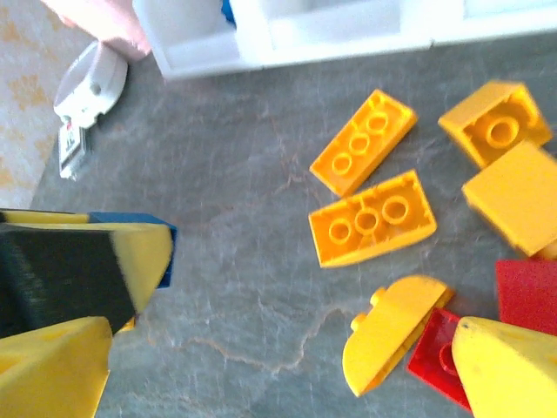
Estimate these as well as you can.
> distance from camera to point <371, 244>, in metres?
Maybe 0.181m.
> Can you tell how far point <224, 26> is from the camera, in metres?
I'd say 0.337m.
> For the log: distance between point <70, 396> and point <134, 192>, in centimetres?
Around 29.9cm, point to point.
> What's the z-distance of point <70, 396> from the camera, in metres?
About 0.077m from the camera.
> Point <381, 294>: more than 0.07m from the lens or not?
yep
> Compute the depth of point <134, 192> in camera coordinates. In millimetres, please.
Its depth is about 351mm.
